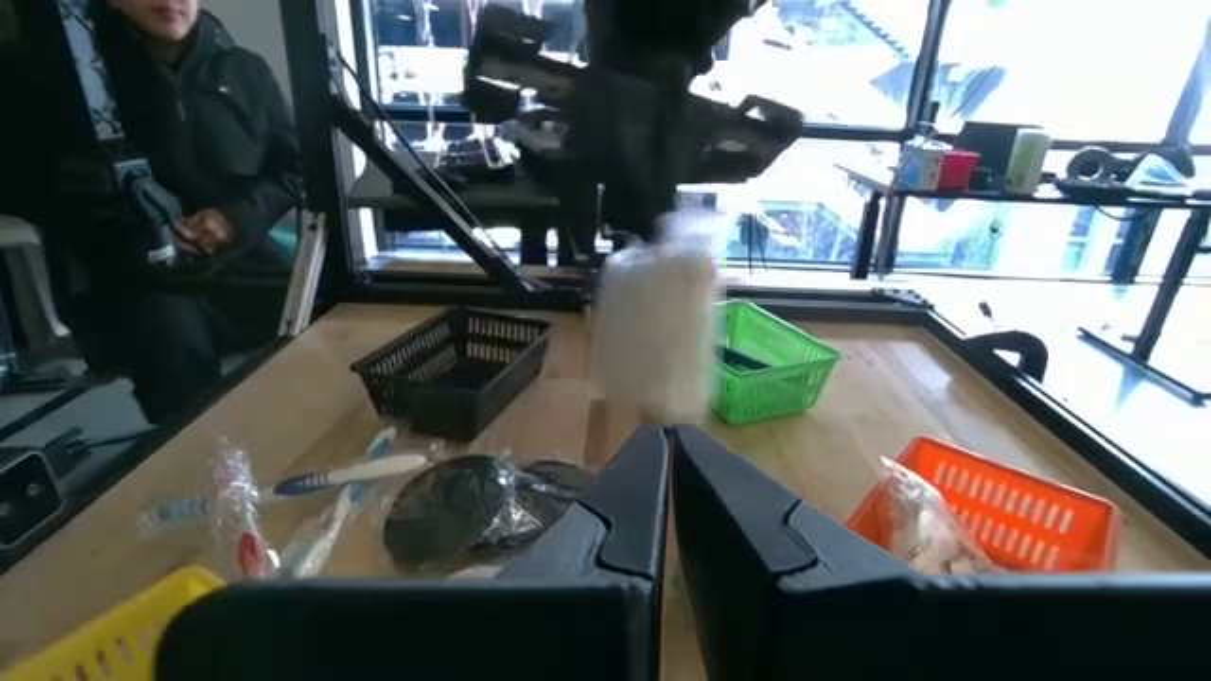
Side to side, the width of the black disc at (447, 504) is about 3.5 in.
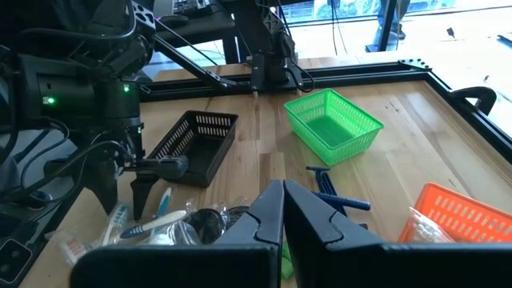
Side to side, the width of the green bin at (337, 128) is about 6.0 in.
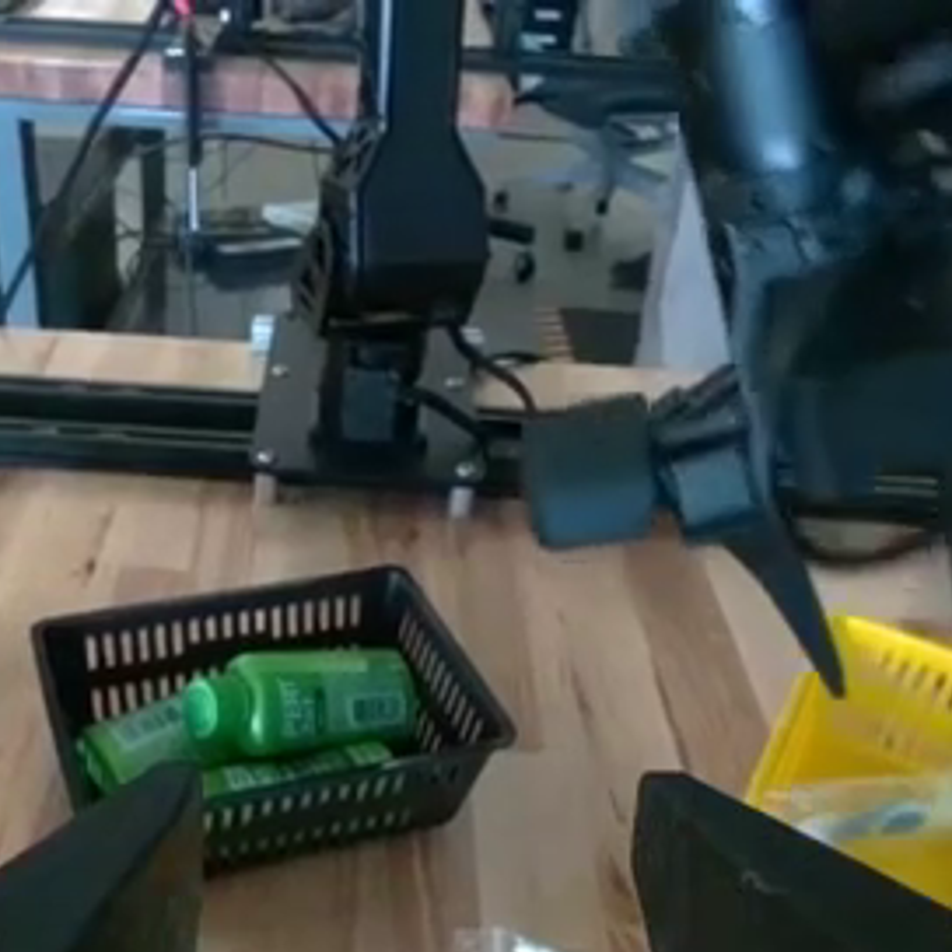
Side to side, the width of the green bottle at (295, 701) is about 1.5 in.
